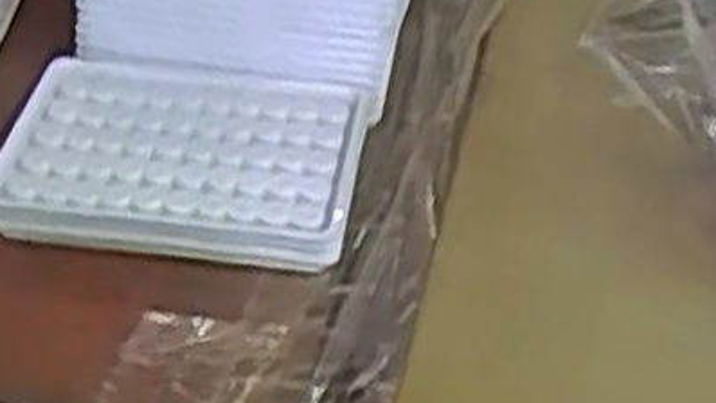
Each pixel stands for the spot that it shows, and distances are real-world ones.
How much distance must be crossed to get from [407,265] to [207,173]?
0.081m

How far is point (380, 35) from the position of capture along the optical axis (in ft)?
1.772

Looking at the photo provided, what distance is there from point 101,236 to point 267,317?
2.54 inches

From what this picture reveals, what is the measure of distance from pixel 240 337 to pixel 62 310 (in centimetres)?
6.4

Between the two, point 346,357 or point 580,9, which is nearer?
point 346,357

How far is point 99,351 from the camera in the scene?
47.4 centimetres

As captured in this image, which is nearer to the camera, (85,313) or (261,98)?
(85,313)

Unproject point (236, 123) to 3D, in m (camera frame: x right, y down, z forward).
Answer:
(-0.047, -0.031, 0.542)

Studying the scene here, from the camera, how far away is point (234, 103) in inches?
21.54

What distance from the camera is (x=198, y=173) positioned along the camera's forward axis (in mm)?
510

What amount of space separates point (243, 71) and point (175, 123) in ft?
0.119

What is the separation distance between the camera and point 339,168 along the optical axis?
0.520 m

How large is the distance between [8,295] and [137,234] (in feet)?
0.165

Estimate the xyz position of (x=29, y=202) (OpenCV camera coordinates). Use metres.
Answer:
(-0.117, 0.000, 0.499)

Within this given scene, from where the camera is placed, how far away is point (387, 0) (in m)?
0.535

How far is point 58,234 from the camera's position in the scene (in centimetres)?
49.5

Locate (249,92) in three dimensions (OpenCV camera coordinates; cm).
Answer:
(-4.3, -4.3, 54.8)

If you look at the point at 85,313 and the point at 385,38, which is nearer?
the point at 85,313

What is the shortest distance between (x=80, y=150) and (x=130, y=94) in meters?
0.035

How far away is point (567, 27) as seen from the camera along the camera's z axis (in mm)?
544

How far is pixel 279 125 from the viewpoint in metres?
0.538
